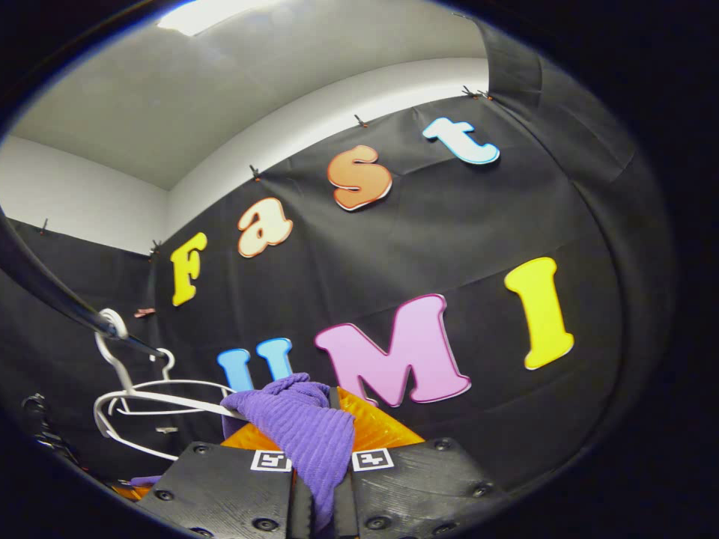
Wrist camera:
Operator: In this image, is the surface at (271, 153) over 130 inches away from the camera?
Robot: No
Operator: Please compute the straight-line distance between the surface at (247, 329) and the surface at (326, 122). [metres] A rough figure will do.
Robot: 1.50 metres
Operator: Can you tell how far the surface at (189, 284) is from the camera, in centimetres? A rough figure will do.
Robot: 80 centimetres
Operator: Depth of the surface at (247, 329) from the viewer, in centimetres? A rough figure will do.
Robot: 66 centimetres
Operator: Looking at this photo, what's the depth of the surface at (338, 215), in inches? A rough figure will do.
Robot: 27 inches
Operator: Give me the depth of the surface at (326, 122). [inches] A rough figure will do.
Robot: 52 inches
